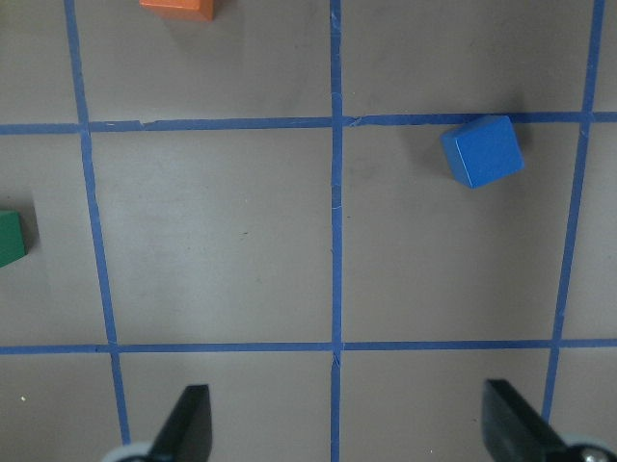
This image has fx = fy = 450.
Input: If this photo were flipped upside down, would the blue block at x=483, y=151 appear above the green cube at x=12, y=241?
Output: no
Input: Shifting the green cube at x=12, y=241 which way, left or right in the camera view, would widen the horizontal gap between it and the blue block at x=483, y=151?
Output: left
Input: If the green cube at x=12, y=241 were pulled directly toward the blue block at x=483, y=151, would it move to the right or left in the image?
Output: right
